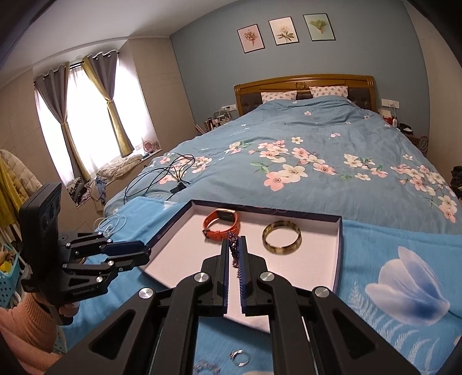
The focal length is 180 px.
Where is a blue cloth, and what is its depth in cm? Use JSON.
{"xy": [344, 137], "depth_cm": 81.6}
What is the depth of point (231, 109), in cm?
234.8
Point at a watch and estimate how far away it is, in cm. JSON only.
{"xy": [228, 215], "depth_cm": 32.4}
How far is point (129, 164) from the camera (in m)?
1.98
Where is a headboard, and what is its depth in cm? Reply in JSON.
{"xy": [361, 90], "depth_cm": 124.7}
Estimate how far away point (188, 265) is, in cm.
26.8
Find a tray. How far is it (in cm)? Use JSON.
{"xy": [180, 246], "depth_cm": 30.7}
